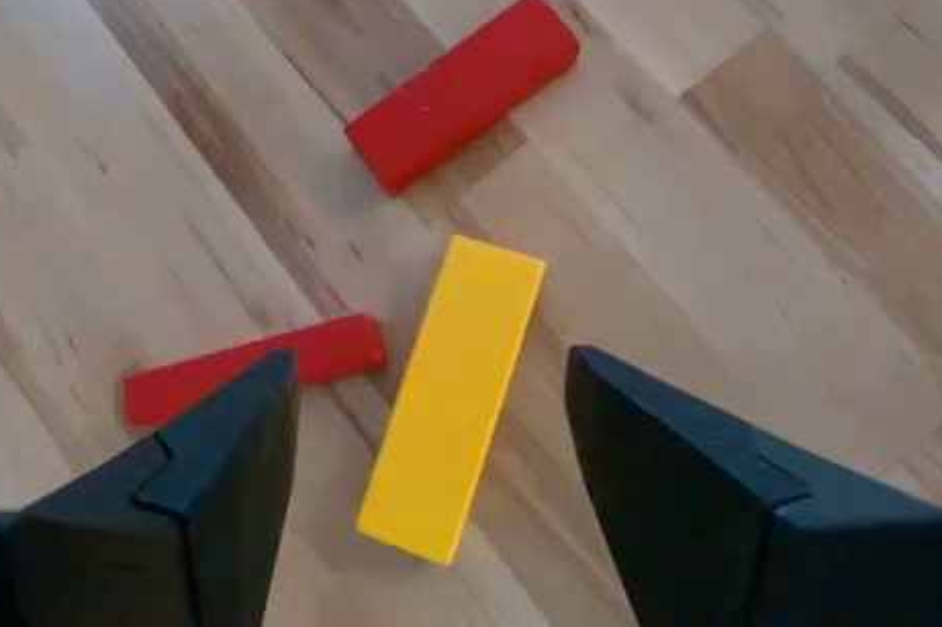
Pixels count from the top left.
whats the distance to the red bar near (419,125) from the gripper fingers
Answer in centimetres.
11.7 cm.

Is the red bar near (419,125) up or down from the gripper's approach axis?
Up.

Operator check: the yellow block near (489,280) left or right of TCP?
Right.

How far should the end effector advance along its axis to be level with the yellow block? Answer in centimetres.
8.5 cm.

